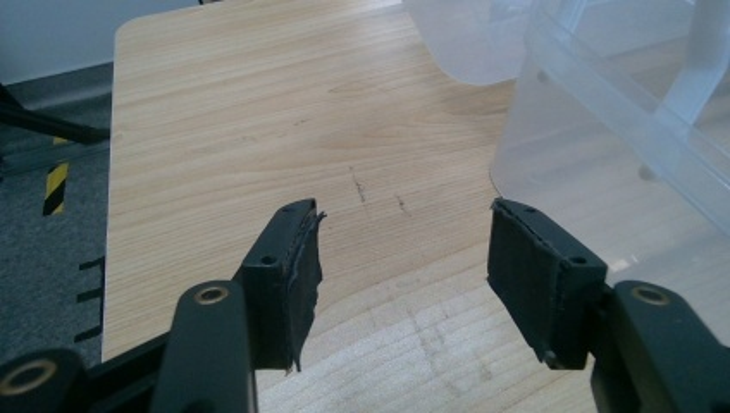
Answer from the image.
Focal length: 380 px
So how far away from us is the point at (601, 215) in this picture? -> It's about 157 mm away.
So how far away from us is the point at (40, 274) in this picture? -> It's about 864 mm away.
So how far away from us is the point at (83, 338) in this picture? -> It's about 772 mm away.
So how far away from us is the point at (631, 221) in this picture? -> It's about 144 mm away.
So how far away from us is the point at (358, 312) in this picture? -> It's about 189 mm away.
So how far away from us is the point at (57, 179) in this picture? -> It's about 1028 mm away.
